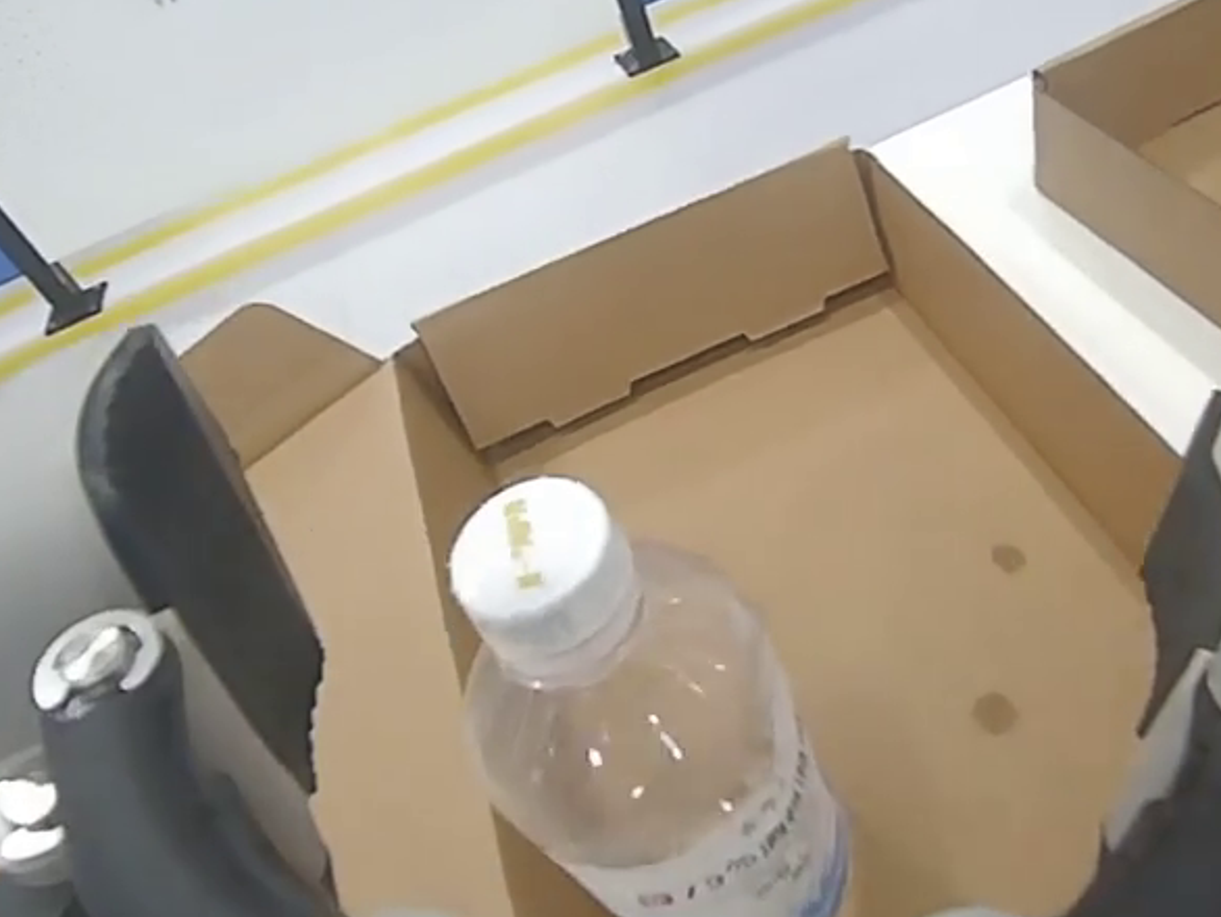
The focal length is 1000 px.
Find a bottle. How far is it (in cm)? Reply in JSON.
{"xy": [640, 745], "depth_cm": 19.0}
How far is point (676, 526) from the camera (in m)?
0.397
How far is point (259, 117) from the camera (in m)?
2.272
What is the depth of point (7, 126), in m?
2.073
